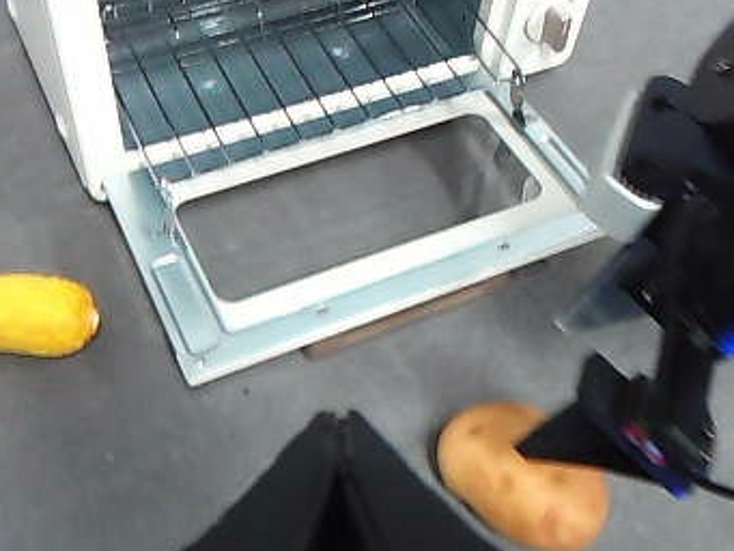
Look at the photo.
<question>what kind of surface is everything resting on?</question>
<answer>it's all on a plain dark grey surface.</answer>
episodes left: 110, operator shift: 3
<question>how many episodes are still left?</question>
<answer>110 episodes</answer>
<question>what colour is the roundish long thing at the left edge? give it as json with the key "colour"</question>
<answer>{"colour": "yellow"}</answer>
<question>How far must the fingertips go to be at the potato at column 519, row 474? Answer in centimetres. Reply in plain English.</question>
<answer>From the fingertips, the distance to the potato at column 519, row 474 comes to 40.8 cm.</answer>
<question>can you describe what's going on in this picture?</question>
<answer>a small white toaster oven sits with its glass door folded open, showing a wire rack inside. a yellow vegetable-like item lies to the left, and a black robotic gripper reaches in from the right over a brown potato. the tips of another dark gripper poke in at the bottom.</answer>
